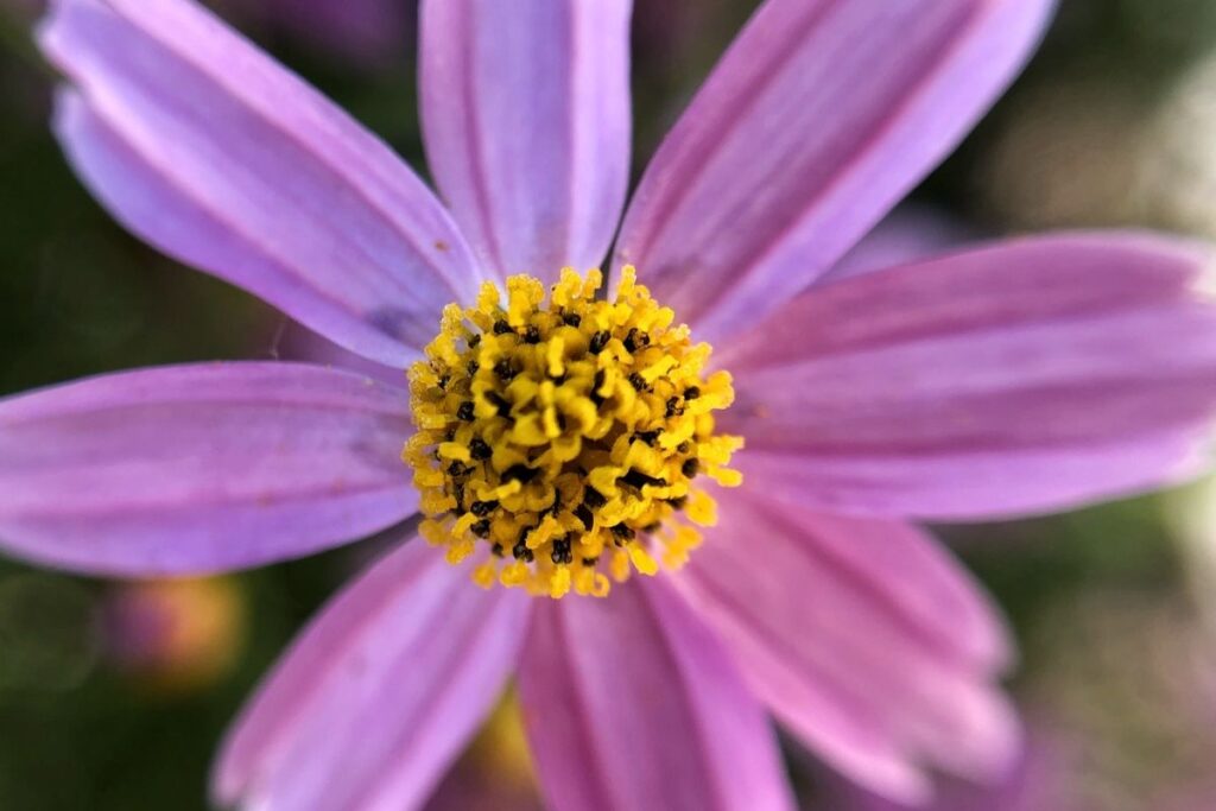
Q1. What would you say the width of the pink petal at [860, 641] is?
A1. 0.7cm

